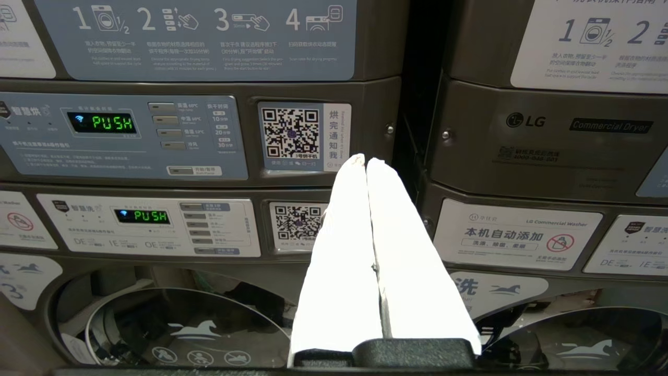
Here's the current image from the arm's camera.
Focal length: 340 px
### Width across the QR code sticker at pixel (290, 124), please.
6.2 cm

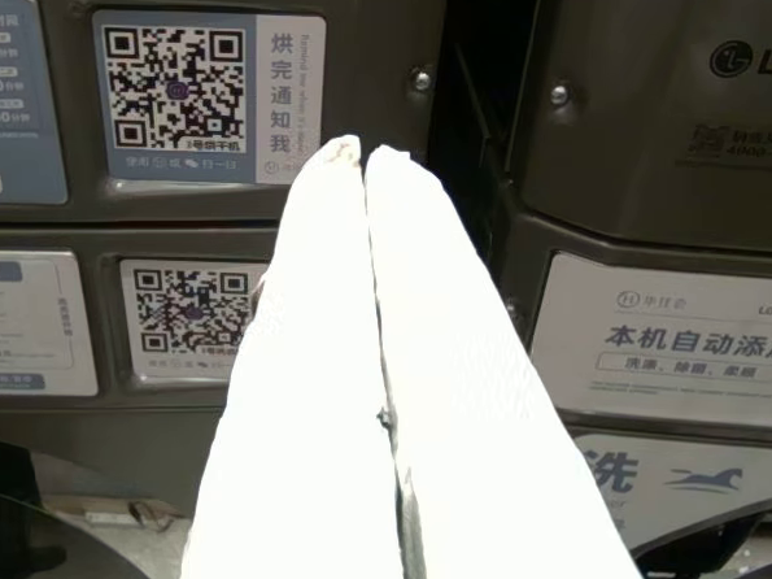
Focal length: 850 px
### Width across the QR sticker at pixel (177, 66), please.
6.2 cm

